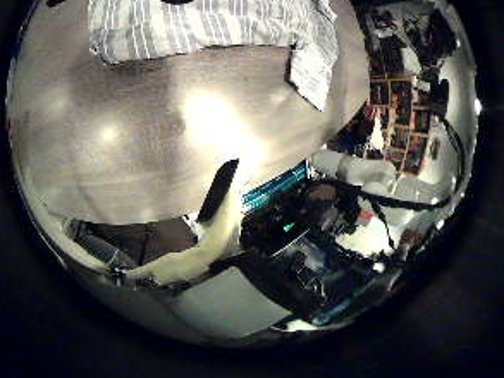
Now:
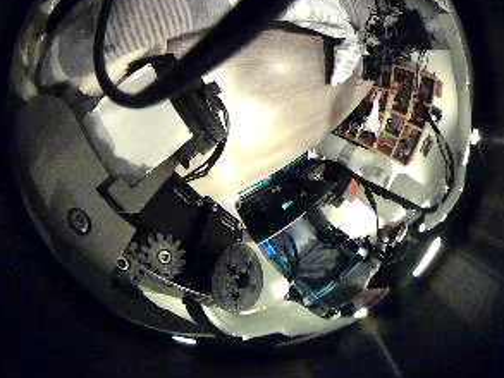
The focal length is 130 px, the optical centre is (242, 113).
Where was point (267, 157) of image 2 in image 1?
[255, 165]
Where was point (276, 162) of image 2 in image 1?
[265, 172]
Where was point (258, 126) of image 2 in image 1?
[242, 132]
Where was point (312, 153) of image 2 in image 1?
[310, 172]
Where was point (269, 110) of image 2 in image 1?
[251, 119]
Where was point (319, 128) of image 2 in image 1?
[307, 139]
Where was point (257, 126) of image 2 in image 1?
[241, 132]
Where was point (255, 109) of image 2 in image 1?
[238, 116]
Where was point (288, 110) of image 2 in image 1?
[270, 120]
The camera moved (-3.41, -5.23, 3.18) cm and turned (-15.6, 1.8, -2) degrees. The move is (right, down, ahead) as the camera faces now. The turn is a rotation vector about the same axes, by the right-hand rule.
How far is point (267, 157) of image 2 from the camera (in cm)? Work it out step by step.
Same point in image 1: (255, 165)
Lens distortion: small
With the camera's turn undone = (255, 165) rotated by (15.6, -1.8, 2) degrees = (249, 127)
Parallax in y = 127 - 157 = -30 px
Pixels from centre = 127 - 113 = 14 px
Depth = (focal length * move down - pixels from centre * move ahead) / parallax = (130 * (-5.23) - 14 * 3.18) / (-30) = (-679.9 - 44.52) / (-30) = -724.42 / (-30) = 24.1 cm
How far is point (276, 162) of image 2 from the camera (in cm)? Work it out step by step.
Same point in image 1: (265, 172)
Lens distortion: small
With the camera's turn undone = (265, 172) rotated by (15.6, -1.8, 2) degrees = (258, 134)
Parallax in y = 134 - 162 = -28 px
Pixels from centre = 134 - 113 = 21 px
Depth = (focal length * move down - pixels from centre * move ahead) / parallax = (130 * (-5.23) - 21 * 3.18) / (-28) = (-679.9 - 66.78) / (-28) = -746.68 / (-28) = 26.7 cm
